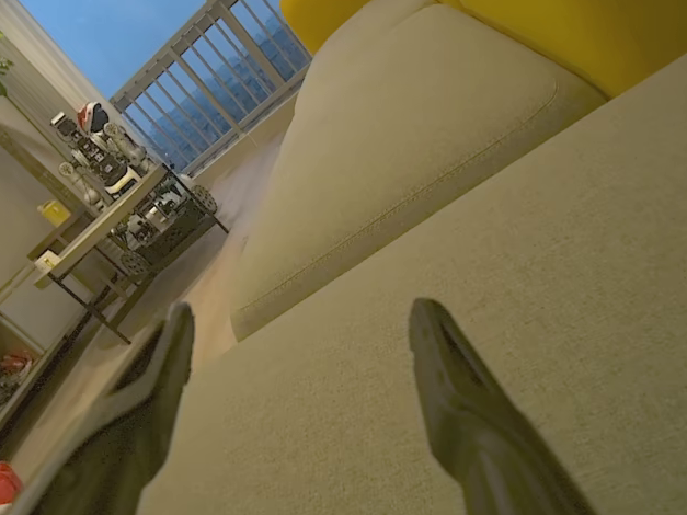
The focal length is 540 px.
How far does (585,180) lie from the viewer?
1.189 ft

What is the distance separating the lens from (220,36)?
353.1 cm

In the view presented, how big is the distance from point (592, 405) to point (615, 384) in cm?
1.3

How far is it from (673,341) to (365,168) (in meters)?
0.55

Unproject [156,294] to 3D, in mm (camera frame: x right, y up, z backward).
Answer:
(-902, -180, -2584)

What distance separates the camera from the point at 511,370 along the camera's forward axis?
0.28m

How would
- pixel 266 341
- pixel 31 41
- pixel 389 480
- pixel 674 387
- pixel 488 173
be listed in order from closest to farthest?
pixel 674 387, pixel 389 480, pixel 266 341, pixel 488 173, pixel 31 41

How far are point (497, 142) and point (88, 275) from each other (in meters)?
2.78

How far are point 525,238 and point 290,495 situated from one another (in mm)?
209

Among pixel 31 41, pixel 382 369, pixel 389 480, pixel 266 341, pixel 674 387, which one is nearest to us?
pixel 674 387

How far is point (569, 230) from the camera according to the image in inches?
13.04

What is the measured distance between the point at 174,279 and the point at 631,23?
232.8cm

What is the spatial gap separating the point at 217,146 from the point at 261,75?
60.2cm

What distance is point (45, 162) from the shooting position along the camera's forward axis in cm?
327.3

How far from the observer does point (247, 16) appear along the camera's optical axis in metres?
3.48

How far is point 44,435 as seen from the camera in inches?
82.66

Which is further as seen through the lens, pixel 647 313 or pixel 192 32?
pixel 192 32

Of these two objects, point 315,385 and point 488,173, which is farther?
point 488,173

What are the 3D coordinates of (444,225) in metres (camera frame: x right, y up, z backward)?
(0.080, 0.026, -0.442)

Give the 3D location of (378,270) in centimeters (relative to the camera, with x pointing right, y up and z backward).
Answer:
(2.9, -1.0, -45.8)

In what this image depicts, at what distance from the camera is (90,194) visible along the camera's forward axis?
282.0cm

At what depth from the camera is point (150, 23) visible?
3.53m
